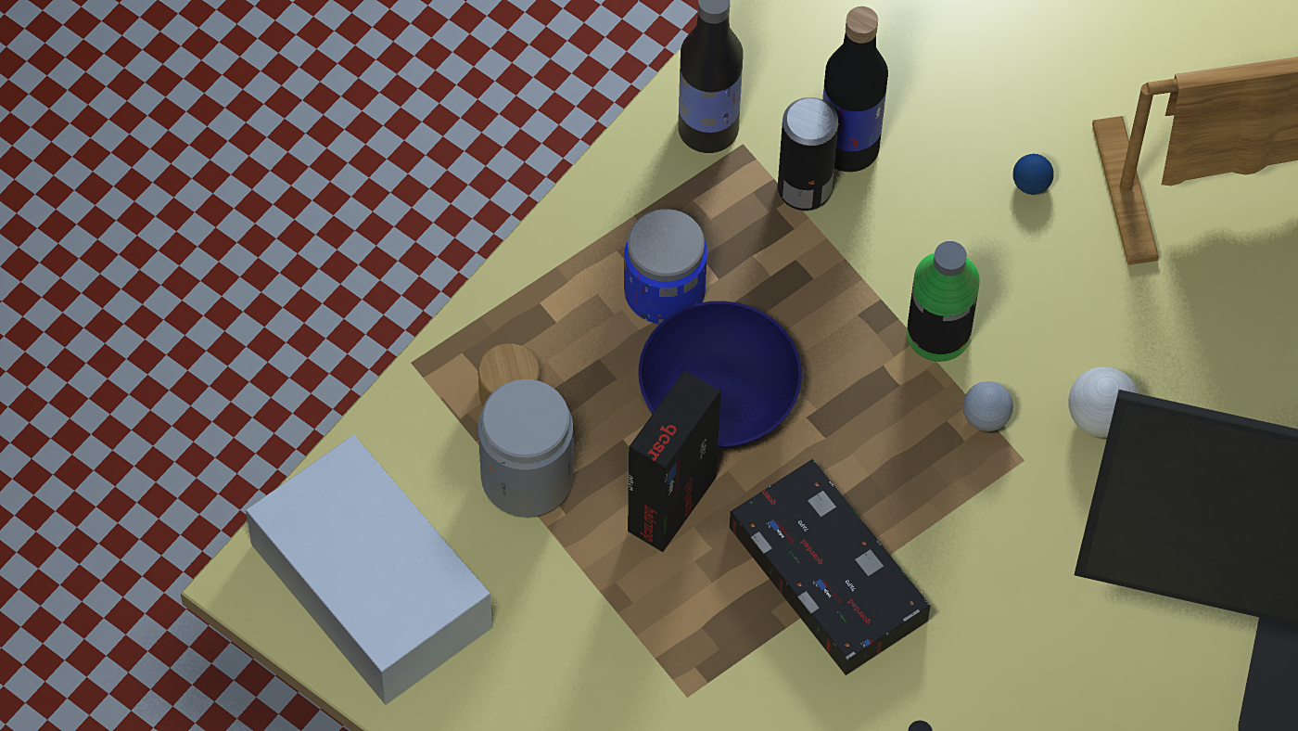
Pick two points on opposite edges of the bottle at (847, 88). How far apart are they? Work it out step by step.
True size ≈ 5.8 cm
Edge pixels: (824, 86), (885, 92)
Apparent size = √((885 − 824)² + (92 − 86)²) = 61 px
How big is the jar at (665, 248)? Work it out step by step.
True size ≈ 10.5 cm
Edge pixels: (665, 209), (665, 317)
Apparent size = 317 − 209 = 108 px
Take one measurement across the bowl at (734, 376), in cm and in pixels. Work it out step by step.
True size ≈ 15.1 cm
Edge pixels: (651, 333), (792, 406)
Apparent size = √((792 − 651)² + (406 − 333)²) = 159 px
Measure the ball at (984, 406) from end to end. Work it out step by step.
True size ≈ 4.7 cm
Edge pixels: (962, 406), (1012, 406)
Apparent size = 1012 − 962 = 50 px
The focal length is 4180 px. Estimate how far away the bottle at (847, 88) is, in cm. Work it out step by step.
Distance from the camera = focal length × true size ÷ apparent size = 4180 × 5.8 ÷ 61 = 397.4 cm
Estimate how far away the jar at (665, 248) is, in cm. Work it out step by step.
Distance from the camera = focal length × true size ÷ apparent size = 4180 × 10.5 ÷ 108 = 406.4 cm
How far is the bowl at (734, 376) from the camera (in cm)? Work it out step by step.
Distance from the camera = focal length × true size ÷ apparent size = 4180 × 15.1 ÷ 159 = 397.0 cm
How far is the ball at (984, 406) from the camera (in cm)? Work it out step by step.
Distance from the camera = focal length × true size ÷ apparent size = 4180 × 4.7 ÷ 50 = 392.9 cm
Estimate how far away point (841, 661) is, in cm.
383.2
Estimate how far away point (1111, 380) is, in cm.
391.3
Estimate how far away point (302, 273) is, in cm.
480.3
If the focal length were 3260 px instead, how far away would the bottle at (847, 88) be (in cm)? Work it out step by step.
Distance from the camera = focal length × true size ÷ apparent size = 3260 × 5.8 ÷ 61 = 310.0 cm
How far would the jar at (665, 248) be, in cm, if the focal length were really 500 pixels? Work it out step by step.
Distance from the camera = focal length × true size ÷ apparent size = 500 × 10.5 ÷ 108 = 48.6 cm
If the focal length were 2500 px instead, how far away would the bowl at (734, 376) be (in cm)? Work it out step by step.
Distance from the camera = focal length × true size ÷ apparent size = 2500 × 15.1 ÷ 159 = 237.4 cm
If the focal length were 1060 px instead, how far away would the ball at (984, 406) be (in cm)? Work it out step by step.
Distance from the camera = focal length × true size ÷ apparent size = 1060 × 4.7 ÷ 50 = 99.6 cm
